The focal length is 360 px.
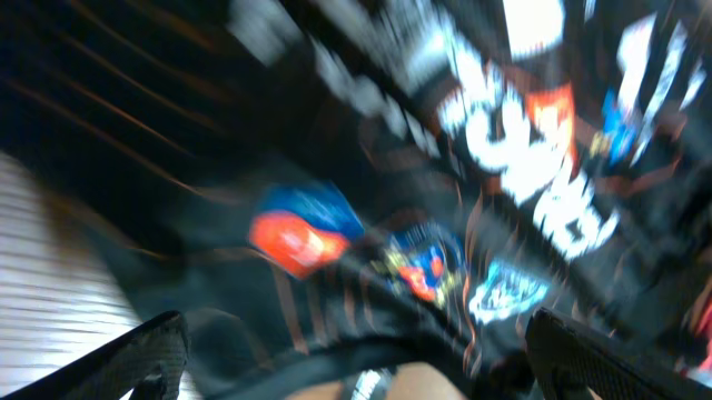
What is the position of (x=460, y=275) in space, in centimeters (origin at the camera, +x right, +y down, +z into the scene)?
(5.5, 4.1, 19.8)

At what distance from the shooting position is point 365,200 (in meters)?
0.156

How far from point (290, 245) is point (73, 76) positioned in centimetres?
8.6

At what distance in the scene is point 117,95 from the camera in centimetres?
10.4

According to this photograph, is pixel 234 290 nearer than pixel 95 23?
No

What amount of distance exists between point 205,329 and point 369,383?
0.091 meters

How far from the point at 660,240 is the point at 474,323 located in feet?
0.808

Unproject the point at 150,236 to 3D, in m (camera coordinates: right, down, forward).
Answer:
(-0.068, 0.011, 0.117)

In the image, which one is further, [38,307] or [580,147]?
[580,147]

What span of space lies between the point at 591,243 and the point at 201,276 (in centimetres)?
26.7

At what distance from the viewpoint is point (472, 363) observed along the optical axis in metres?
0.222

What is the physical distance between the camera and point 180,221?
4.74 inches

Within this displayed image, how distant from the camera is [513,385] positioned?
25.1cm

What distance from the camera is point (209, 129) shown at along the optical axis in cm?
11.9

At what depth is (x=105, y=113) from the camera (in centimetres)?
10.4

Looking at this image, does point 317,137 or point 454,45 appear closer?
point 317,137

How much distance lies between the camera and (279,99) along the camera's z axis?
0.421ft
